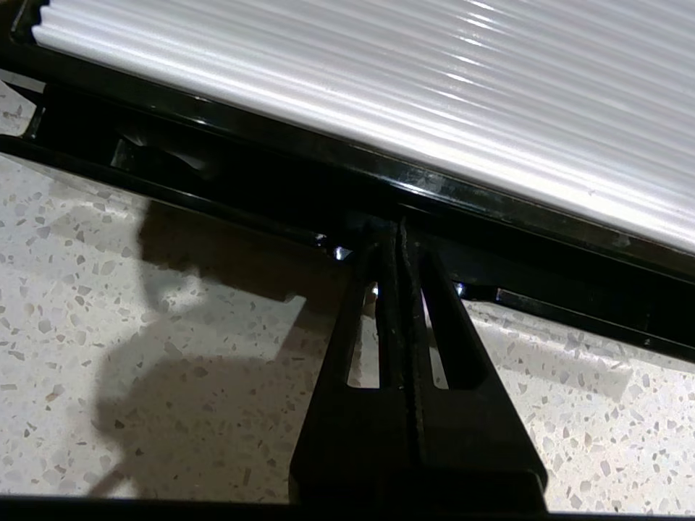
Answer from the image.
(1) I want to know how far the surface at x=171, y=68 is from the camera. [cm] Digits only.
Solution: 10.5
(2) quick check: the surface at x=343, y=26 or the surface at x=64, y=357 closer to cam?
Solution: surface at x=343, y=26
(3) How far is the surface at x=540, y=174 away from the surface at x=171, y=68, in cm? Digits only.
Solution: 8.7
